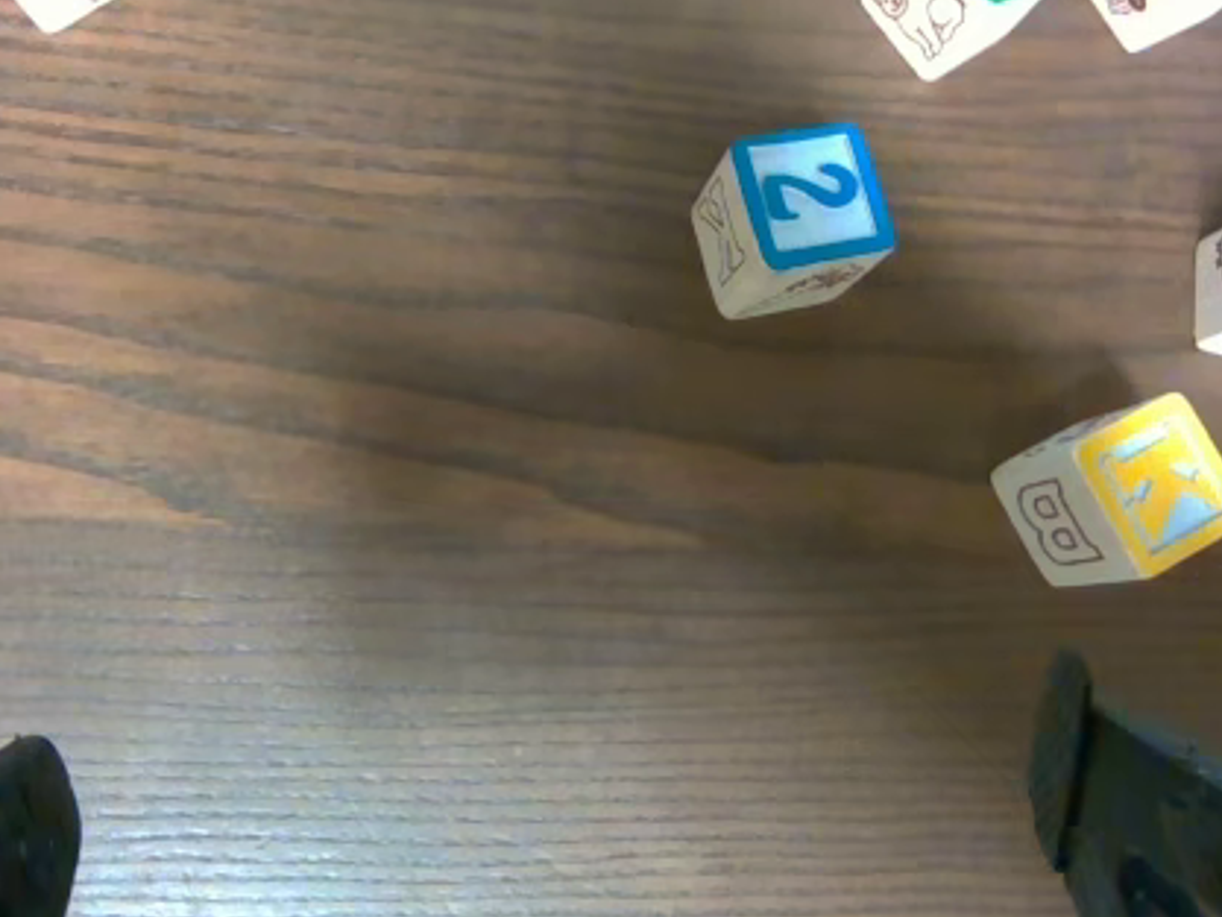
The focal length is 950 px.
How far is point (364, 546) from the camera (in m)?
0.20
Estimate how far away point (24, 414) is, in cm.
19.8
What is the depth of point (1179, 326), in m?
0.23
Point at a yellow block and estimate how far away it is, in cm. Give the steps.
Position in the image: (1170, 496)
Opposite edges: (1123, 416), (1201, 550)
Span in pixels = √((1201 - 1123)² + (550 - 416)²) = 155 px
Physical span ≈ 3.1 cm
Distance = focal length · physical span / span in pixels = 950 · 3.1 / 155 = 19.0 cm
